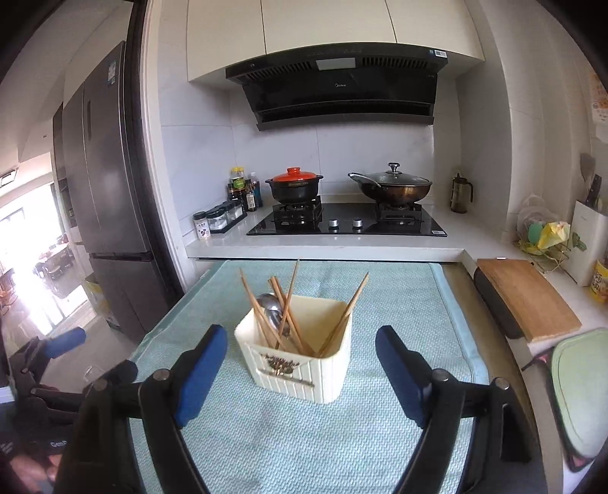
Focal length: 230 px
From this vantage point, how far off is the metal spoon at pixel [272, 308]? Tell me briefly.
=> Looks like 39.2 cm.
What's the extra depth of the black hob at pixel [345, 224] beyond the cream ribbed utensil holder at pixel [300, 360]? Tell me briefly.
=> It's 59.2 cm deeper.
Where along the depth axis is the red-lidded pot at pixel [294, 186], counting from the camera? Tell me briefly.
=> Depth: 90.9 cm.
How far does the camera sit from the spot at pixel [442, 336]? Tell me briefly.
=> The camera is 41.7 cm from the spot at pixel [442, 336].
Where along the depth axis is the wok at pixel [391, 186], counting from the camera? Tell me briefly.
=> Looks like 75.7 cm.
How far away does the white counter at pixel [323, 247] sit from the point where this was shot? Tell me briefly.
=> The camera is 73.5 cm from the white counter at pixel [323, 247].
